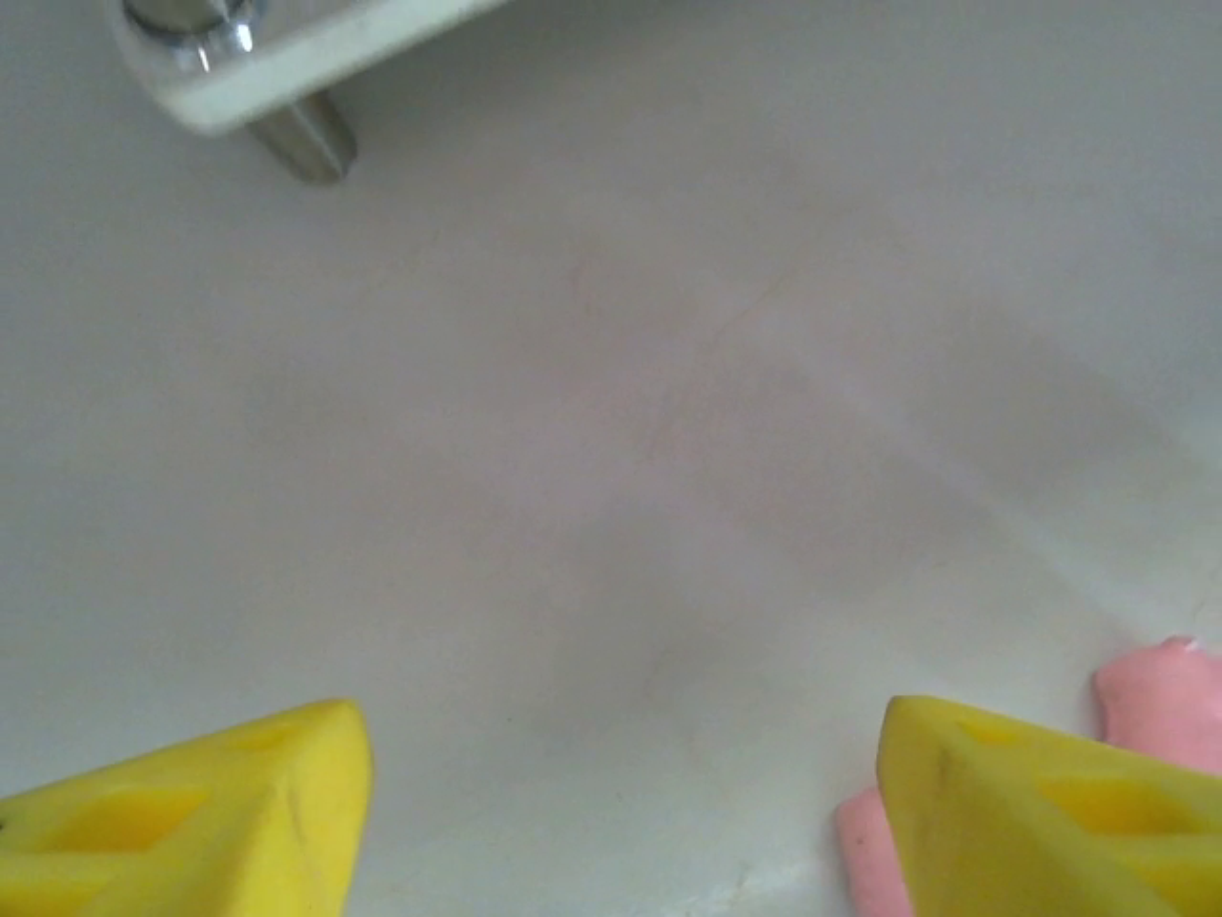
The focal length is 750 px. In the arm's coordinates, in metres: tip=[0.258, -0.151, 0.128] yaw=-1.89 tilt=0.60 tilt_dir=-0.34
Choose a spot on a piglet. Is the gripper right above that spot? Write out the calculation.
Piglet: pixel (1156, 698)
Where the gripper would land: (619, 647)
Offset right in the image ≈ 0.136 m
Offset up in the image ≈ -0.014 m
Image right, in the arm's axes = (cos(yaw), sin(yaw)) = (cos(-1.89), sin(-1.89)) = (-0.314, -0.949)
Image up, in the arm's axes = (-sin(yaw), cos(yaw)) = (0.949, -0.314)
Move = offset right * image right + offset up * image up = 0.136 * (-0.314, -0.949) + (-0.014) * (0.949, -0.314) = (-0.056, -0.125) m
New position = tip + move = (0.258, -0.151) + (-0.056, -0.125) = (0.202, -0.276) m
Length of the move = sqrt((-0.056)^2 + (-0.125)^2) = 0.137 m
Lined up (within 0.02 m)? 0.137 >= 0.02, so no
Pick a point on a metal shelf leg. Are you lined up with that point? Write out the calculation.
Metal shelf leg: pixel (306, 138)
Where the gripper would land: (619, 647)
Offset right in the image ≈ -0.083 m
Offset up in the image ≈ 0.138 m
Image right, in the arm's axes = (cos(yaw), sin(yaw)) = (cos(-1.89), sin(-1.89)) = (-0.314, -0.949)
Image up, in the arm's axes = (-sin(yaw), cos(yaw)) = (0.949, -0.314)
Move = offset right * image right + offset up * image up = -0.083 * (-0.314, -0.949) + 0.138 * (0.949, -0.314) = (0.157, 0.035) m
New position = tip + move = (0.258, -0.151) + (0.157, 0.035) = (0.415, -0.116) m
Length of the move = sqrt(0.157^2 + 0.035^2) = 0.161 m
Lined up (within 0.02 m)? 0.161 >= 0.02, so no
